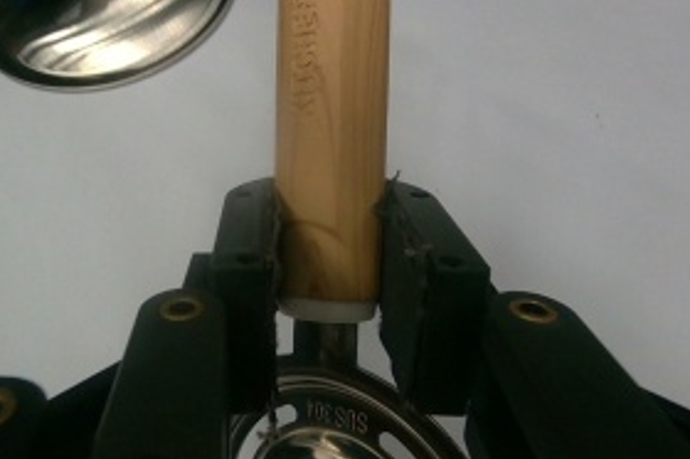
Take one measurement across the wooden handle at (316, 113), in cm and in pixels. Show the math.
Real span ~ 2.0 cm
Endpoints: (276, 112), (384, 115)
Span in pixels = sqrt((384 - 276)**2 + (115 - 112)**2) = 108 px
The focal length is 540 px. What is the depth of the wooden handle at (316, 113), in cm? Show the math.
Depth = focal length * real span / span in pixels = 540 * 2.0 / 108 = 10.0 cm
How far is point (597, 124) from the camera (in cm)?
22.9
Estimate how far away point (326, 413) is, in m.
0.090
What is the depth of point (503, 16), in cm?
26.3
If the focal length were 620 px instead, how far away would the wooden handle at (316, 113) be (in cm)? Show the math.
Depth = focal length * real span / span in pixels = 620 * 2.0 / 108 = 11.5 cm
